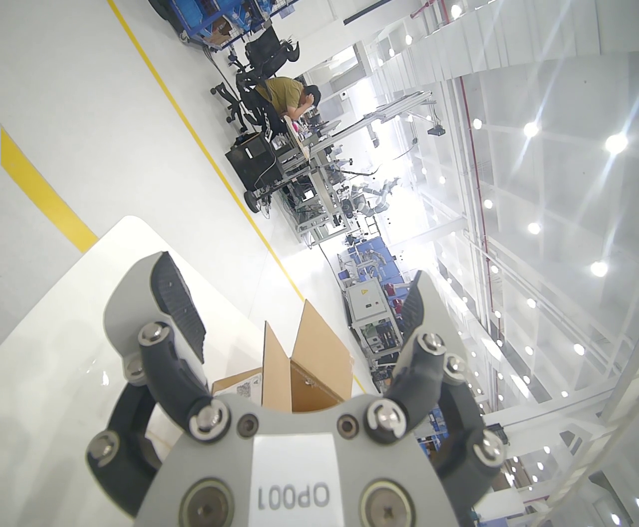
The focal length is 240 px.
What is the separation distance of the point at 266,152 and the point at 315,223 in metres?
1.823

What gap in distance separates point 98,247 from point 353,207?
169.85 inches

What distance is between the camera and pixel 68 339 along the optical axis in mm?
264

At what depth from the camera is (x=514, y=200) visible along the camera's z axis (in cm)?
398.8

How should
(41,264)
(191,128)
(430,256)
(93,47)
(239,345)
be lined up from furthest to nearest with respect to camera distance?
(430,256) → (191,128) → (93,47) → (41,264) → (239,345)

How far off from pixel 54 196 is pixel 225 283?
100.4 cm

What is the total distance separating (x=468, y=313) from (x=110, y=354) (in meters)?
7.783

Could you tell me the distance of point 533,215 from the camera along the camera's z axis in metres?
3.736

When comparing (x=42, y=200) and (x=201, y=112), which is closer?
(x=42, y=200)

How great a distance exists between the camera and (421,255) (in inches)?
262.16

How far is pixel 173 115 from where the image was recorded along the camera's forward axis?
184.7 cm

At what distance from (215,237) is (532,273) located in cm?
545.9

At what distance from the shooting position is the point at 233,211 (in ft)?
7.275

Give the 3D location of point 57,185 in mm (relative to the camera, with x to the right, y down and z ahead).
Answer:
(-969, -288, 873)

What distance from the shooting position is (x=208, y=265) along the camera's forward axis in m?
1.575

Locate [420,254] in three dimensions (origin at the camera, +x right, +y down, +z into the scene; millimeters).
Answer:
(3293, -144, 6658)

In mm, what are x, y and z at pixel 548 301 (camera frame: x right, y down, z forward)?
(4376, 750, 3999)

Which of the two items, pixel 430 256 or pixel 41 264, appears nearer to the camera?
pixel 41 264

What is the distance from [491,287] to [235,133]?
628.6cm

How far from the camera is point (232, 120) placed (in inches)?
117.60

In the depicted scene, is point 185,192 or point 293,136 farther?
point 293,136

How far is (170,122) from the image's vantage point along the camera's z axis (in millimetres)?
1768

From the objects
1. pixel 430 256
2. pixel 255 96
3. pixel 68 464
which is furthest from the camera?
pixel 430 256
